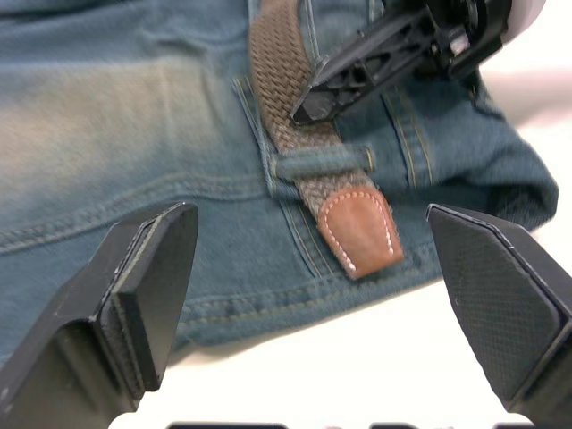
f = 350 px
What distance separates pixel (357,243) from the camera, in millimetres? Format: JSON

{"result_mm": 166}

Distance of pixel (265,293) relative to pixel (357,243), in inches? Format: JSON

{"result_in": 2}

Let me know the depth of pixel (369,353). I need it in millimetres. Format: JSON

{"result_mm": 170}

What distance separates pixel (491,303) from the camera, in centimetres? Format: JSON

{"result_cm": 7}

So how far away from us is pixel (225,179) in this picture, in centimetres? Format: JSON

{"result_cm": 19}

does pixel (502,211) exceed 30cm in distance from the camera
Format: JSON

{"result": false}

